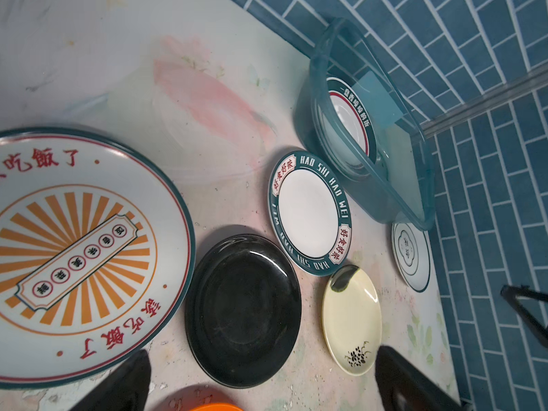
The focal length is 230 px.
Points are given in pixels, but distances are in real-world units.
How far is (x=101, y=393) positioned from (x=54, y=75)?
0.259 m

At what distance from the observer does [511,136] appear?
2.111ft

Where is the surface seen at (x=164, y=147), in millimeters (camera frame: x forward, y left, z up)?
(251, 120, 58)

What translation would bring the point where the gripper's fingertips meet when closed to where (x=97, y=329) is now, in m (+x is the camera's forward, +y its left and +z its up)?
(0.084, 0.138, -0.035)

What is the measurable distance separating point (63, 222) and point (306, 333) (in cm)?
29.7

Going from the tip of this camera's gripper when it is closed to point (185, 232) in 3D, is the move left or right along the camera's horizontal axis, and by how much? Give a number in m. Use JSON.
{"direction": "left", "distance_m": 0.084}

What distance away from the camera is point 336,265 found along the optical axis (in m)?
0.358

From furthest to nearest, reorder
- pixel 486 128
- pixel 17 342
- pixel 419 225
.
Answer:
pixel 486 128
pixel 419 225
pixel 17 342

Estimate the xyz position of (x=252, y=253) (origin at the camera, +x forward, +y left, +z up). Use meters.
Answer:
(0.267, 0.027, -0.055)

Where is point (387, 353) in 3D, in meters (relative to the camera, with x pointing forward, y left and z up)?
(0.084, -0.042, -0.051)

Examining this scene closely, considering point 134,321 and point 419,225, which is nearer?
point 134,321

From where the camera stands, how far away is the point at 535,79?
2.015ft

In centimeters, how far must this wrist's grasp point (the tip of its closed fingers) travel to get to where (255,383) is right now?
18.2

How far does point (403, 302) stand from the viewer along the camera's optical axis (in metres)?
0.500

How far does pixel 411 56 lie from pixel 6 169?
679 millimetres

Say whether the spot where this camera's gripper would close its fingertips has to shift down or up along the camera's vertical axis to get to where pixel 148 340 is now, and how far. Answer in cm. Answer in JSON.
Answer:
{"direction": "down", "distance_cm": 4.8}

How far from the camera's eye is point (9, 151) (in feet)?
0.543

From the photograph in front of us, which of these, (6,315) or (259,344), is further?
(259,344)

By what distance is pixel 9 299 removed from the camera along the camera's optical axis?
0.149 m

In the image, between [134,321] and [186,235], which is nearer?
[134,321]

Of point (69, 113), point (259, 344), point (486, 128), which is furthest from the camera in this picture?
point (486, 128)

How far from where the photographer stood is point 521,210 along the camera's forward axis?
1.975 feet

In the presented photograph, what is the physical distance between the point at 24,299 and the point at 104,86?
0.189 meters

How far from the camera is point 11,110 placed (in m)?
0.180

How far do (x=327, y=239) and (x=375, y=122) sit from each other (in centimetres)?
31.8

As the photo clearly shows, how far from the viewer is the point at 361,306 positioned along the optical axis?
391 millimetres
